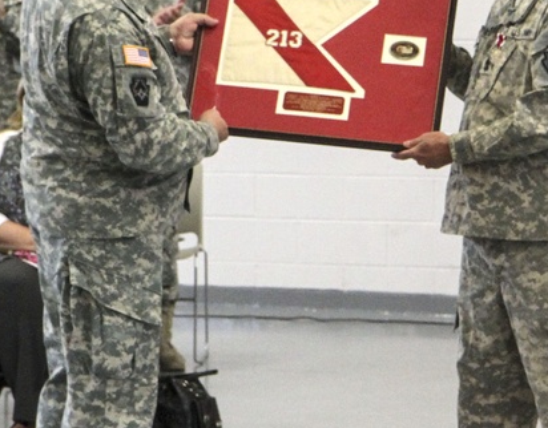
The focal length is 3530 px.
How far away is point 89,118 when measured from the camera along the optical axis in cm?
782

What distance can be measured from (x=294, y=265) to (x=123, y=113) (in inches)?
385

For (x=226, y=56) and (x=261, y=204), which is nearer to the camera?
(x=226, y=56)

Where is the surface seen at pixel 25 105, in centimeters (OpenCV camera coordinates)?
(-57, -25, 819)

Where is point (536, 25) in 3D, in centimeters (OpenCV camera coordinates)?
(61, -44, 818)

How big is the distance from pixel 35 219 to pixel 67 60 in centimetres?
47

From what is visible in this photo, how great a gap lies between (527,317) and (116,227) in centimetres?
95

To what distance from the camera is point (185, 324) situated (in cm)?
1747

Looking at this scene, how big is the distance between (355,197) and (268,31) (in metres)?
7.89

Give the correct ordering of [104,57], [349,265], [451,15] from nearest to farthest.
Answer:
[104,57]
[451,15]
[349,265]

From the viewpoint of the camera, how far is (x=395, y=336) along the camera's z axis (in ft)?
53.4

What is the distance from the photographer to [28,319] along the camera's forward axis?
11.1 m

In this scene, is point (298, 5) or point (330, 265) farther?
point (330, 265)

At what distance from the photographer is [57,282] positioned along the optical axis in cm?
790

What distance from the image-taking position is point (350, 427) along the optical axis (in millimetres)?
11906

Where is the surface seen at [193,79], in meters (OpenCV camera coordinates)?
(-0.21, -0.35, 9.21)

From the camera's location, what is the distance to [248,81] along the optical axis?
9268mm

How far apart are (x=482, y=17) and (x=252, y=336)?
1.93 meters

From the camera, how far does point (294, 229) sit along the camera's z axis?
17.3m

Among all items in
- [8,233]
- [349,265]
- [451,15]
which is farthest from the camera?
[349,265]

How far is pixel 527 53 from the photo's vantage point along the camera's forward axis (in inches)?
323

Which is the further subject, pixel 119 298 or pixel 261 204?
pixel 261 204

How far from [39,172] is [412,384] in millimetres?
5758
